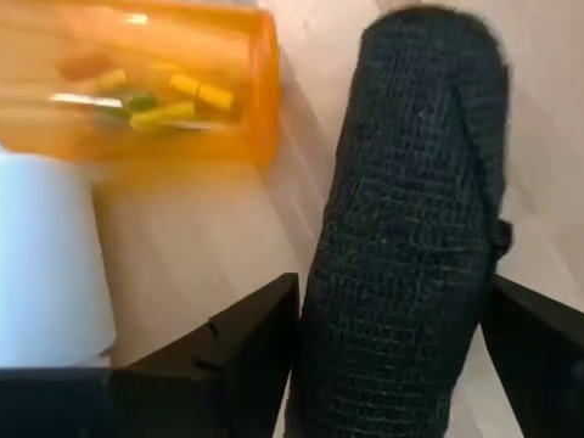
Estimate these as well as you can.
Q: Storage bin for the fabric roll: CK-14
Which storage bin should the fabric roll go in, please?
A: Bin CK-14
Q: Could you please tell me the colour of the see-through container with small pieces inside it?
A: The see-through container is orange.
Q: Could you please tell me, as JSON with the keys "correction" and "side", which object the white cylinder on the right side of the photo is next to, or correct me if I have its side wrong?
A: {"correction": "The white cylinder is not on the right side of the photo.", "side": "left"}
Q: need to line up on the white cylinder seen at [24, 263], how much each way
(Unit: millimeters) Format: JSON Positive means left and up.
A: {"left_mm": 84, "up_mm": 16}
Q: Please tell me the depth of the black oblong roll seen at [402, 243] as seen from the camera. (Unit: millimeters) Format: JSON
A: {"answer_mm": 81}
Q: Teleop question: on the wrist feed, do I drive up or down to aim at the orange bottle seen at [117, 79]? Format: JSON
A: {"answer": "up"}
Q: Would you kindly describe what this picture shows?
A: A black roll of ribbed fabric sits between dark gripper fingers on a pale surface, with a see-through orange bottle holding small colourful pieces and a white cylinder to its left.
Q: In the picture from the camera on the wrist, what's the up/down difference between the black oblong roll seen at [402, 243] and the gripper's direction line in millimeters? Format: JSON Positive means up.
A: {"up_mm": 23}
